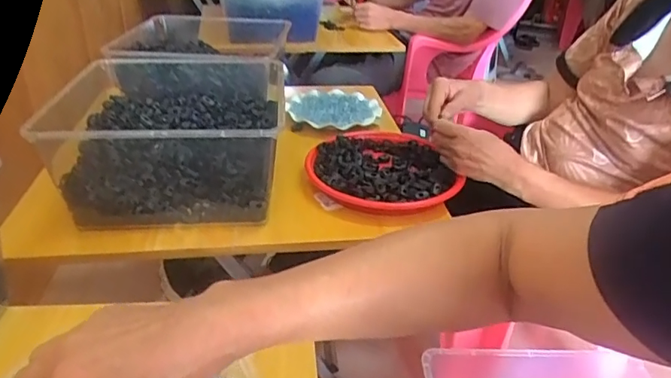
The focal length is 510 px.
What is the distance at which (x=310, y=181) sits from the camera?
2.447 ft

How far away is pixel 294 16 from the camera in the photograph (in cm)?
147.9

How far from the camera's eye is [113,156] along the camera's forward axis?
71.7 cm

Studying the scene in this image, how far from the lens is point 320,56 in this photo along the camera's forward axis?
1.576m

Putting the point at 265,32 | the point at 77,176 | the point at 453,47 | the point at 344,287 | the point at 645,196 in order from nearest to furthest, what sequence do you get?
the point at 645,196 → the point at 344,287 → the point at 77,176 → the point at 265,32 → the point at 453,47

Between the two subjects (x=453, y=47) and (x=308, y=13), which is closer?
(x=308, y=13)

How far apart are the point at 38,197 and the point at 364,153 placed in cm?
48.2

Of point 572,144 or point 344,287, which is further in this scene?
point 572,144

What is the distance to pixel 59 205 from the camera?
63.9 cm

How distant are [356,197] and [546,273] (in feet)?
1.259

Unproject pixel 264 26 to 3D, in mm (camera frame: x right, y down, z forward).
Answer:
(-169, -385, 1213)

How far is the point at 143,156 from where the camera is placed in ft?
2.411

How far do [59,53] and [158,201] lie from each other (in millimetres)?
970

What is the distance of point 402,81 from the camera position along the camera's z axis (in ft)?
5.603

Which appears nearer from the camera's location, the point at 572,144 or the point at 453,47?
the point at 572,144

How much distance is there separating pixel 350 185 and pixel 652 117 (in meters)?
0.417

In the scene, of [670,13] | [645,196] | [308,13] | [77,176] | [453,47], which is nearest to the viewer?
[645,196]

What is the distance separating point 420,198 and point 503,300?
13.95 inches

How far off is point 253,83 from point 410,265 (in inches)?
26.49

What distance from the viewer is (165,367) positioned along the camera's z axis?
29.2 cm

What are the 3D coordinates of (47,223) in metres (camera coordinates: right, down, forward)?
(-0.360, 0.043, 0.636)

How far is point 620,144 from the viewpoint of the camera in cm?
73.4

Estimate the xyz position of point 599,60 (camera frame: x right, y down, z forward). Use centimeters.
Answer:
(42.5, -20.6, 82.1)
